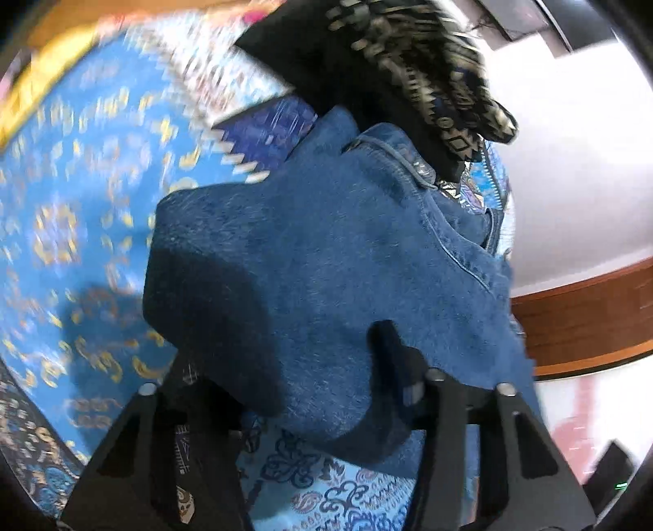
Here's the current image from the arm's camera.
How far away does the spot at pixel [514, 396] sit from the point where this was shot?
55 millimeters.

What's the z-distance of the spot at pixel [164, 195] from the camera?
99 millimeters.

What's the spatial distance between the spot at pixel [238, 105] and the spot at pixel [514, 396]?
201 millimeters.

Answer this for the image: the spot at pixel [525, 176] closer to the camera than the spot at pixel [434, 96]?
No.

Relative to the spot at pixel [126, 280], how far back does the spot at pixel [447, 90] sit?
45 millimeters.

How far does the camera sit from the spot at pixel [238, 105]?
131 millimeters.

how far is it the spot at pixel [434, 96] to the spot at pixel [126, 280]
230 millimeters.

